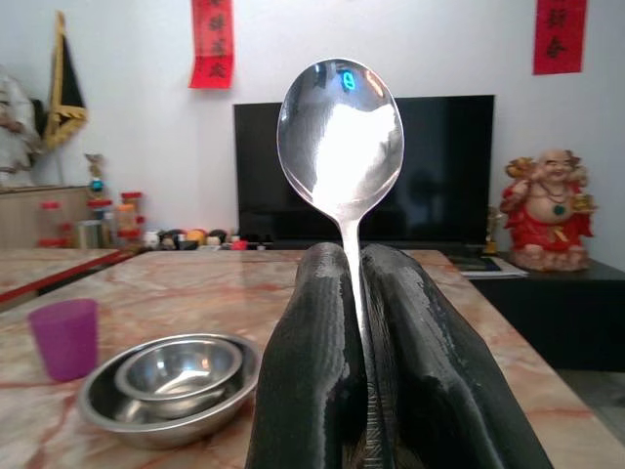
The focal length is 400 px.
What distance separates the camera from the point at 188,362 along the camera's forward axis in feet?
1.370

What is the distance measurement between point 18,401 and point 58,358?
0.168 ft

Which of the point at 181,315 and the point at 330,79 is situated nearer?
the point at 330,79

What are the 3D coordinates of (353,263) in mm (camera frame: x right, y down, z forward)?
(10, 8, 102)

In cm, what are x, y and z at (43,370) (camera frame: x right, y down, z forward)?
(-32.1, 16.5, 47.1)

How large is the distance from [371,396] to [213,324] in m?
0.555

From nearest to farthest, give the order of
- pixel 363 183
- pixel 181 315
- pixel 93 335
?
1. pixel 363 183
2. pixel 93 335
3. pixel 181 315

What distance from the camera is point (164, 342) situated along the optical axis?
1.404 feet

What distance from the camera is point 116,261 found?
120.6 cm

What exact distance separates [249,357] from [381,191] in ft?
1.048

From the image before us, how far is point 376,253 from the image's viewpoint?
0.090 m

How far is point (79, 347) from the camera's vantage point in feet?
1.451

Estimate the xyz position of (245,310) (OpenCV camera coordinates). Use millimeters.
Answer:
(-110, 129, 653)

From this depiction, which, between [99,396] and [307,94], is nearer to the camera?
[307,94]

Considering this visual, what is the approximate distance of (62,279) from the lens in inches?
39.18

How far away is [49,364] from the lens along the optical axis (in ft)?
1.418

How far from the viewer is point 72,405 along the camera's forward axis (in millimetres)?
396

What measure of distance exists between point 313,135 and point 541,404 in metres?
0.403

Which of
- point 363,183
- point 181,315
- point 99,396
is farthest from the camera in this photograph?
point 181,315

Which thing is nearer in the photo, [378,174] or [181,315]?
[378,174]

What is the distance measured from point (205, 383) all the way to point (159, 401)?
0.252ft

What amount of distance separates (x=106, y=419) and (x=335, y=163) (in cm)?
30.5

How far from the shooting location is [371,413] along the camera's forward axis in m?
0.073
